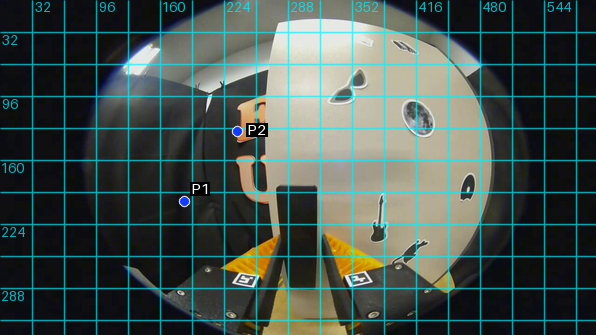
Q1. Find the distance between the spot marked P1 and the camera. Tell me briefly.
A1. Its depth is about 859 mm.

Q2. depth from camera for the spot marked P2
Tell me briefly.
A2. The spot marked P2 sits about 1056 mm away.

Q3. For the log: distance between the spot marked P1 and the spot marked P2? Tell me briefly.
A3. About 736 mm, straight-line.

